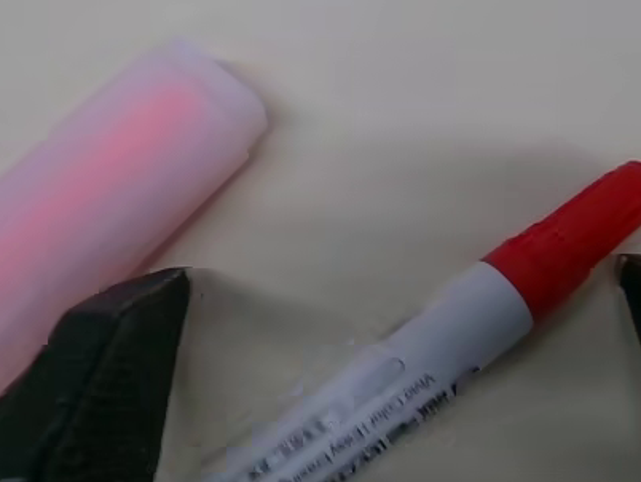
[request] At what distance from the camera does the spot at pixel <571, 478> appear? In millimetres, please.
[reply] 94 mm.
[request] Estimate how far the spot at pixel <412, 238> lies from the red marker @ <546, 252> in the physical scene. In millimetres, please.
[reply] 22 mm.
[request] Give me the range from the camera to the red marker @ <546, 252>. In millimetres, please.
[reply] 96 mm.
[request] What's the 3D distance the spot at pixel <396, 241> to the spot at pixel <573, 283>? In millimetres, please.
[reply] 29 mm.
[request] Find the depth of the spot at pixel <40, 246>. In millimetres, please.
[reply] 98 mm.
